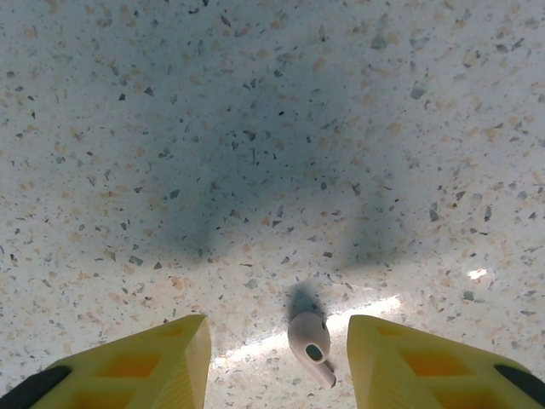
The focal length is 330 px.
- Say which is nearer to the lens: the spot at pixel 286,373 or the spot at pixel 312,154. Return JSON.
- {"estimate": "spot at pixel 312,154"}
- I want to know how far the spot at pixel 335,207 is from the spot at pixel 399,175. Give it in centimetres. Return JSON.
- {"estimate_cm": 2.1}
- Range to the spot at pixel 293,310 in centimetres? Return JSON.
- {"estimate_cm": 11.5}
- Estimate the camera's range to the spot at pixel 47,110. Give it in centimetres. Return JSON.
- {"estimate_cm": 10.1}
